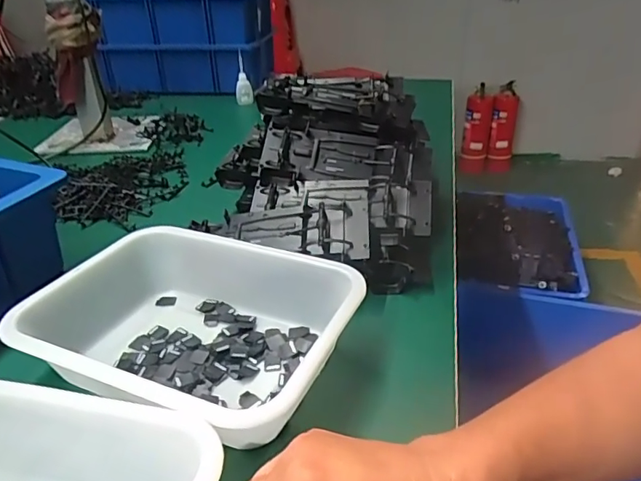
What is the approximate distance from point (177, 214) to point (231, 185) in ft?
0.313

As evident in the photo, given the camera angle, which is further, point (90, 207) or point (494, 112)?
point (494, 112)

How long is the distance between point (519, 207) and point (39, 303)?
1.510 metres

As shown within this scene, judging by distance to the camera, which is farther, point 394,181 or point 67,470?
point 394,181

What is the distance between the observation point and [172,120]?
0.980 meters

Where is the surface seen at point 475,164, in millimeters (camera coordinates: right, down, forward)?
(817, -397, 2649)

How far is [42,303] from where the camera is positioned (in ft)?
1.360

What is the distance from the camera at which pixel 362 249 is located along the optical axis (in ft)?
1.608

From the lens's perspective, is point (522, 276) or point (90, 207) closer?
point (90, 207)

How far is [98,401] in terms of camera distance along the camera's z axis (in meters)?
0.313

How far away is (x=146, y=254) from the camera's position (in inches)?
19.17

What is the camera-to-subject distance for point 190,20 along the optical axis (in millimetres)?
1150

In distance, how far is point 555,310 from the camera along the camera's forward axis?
119.0cm

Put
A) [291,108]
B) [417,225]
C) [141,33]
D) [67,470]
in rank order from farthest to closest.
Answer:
[141,33], [291,108], [417,225], [67,470]

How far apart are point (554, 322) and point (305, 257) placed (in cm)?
95.1

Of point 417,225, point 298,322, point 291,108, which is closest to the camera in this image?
point 298,322

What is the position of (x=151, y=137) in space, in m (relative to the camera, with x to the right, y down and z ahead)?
(-0.307, -0.186, 0.932)

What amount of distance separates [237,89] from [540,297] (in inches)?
34.44

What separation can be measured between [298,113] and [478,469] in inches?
18.87

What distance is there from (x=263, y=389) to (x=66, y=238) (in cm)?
39.6

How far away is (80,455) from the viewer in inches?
13.27

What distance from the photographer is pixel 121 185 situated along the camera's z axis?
71.6 cm

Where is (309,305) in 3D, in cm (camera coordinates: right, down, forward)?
(-1.0, 5.9, 45.5)
